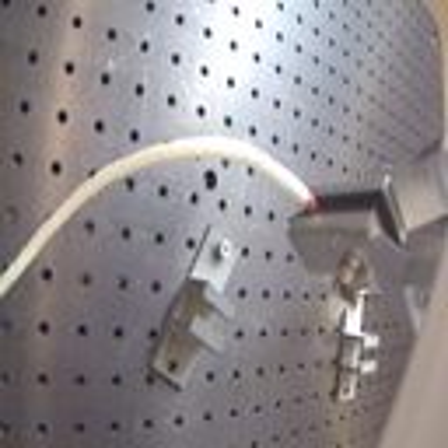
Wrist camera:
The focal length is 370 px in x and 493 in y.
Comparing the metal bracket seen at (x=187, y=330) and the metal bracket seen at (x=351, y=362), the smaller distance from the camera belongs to the metal bracket seen at (x=187, y=330).
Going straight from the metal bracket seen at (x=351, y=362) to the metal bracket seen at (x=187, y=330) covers 20.9 centimeters.
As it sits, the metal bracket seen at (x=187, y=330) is 2.8 centimeters tall.
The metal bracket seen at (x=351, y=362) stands 2.9 centimeters high.
